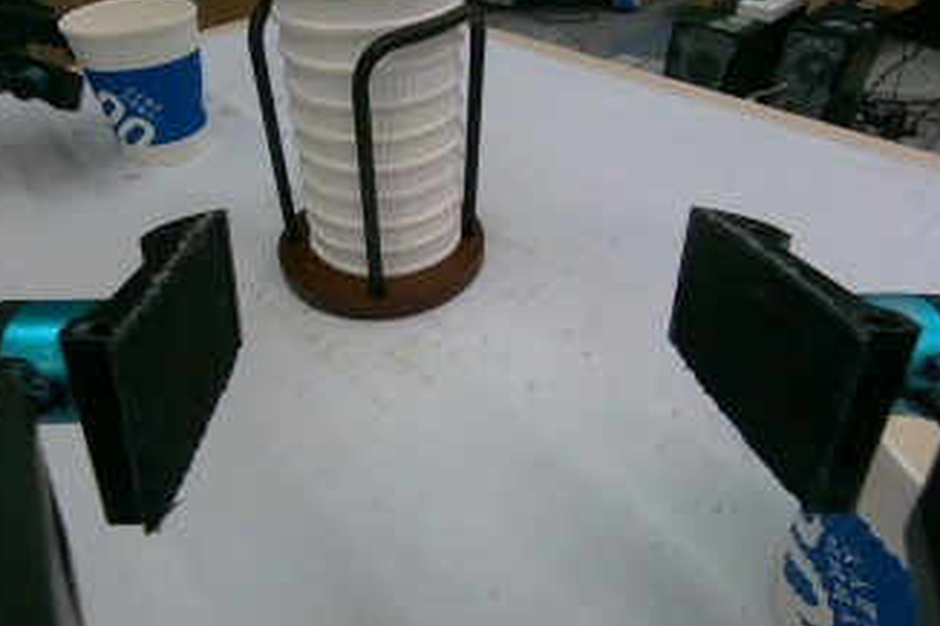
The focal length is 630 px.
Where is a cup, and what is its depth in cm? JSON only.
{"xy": [134, 33], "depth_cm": 36.1}
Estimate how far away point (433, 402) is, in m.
0.25
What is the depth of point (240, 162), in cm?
41.9
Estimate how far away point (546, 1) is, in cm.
289.6
